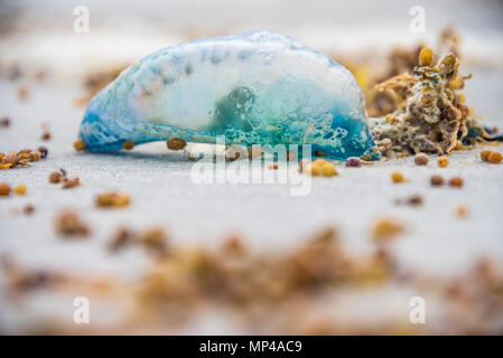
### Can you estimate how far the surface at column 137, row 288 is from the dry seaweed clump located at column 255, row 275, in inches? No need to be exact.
Around 1 in.

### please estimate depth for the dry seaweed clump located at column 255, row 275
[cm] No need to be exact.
It's roughly 14 cm from the lens.

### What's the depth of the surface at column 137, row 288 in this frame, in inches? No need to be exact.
Approximately 6 in.

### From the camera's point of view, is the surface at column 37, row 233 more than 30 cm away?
No.

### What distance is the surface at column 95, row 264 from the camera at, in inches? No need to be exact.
Approximately 6 in.

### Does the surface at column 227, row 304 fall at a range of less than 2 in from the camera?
No.

